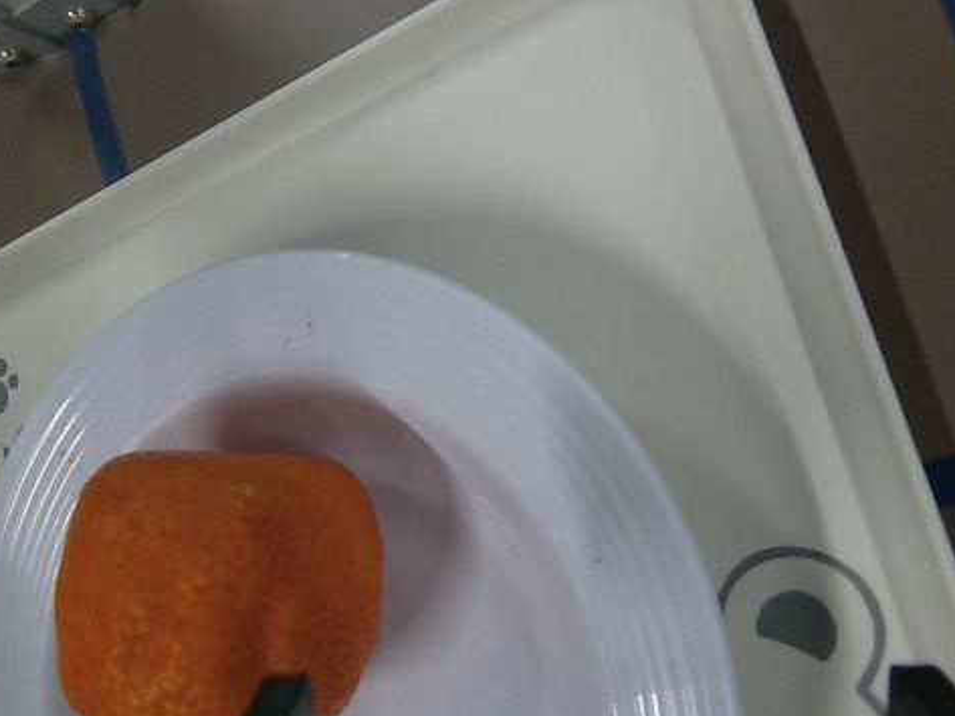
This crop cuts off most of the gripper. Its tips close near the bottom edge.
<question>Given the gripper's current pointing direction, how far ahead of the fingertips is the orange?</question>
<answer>about 3.0 cm</answer>
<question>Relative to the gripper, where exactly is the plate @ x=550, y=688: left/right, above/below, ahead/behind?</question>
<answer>left: 0.6 cm, down: 3.1 cm and forward: 6.2 cm</answer>
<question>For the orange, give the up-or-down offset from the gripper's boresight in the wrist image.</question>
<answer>up: 1.0 cm</answer>
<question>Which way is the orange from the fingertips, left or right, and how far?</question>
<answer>left: 7.4 cm</answer>
